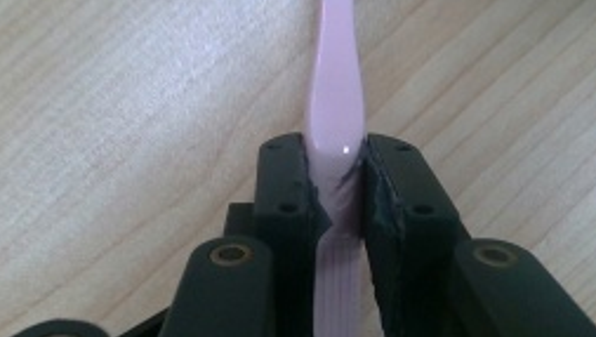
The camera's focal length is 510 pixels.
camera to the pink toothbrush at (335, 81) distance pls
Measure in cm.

10.7 centimeters.

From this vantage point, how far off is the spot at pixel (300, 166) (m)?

0.096 meters.

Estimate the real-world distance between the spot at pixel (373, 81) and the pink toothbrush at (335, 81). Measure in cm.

2.2 centimeters.

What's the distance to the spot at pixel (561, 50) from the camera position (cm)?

12.9 centimeters.

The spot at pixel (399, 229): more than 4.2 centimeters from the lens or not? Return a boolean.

True

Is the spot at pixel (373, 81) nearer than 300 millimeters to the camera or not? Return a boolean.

True

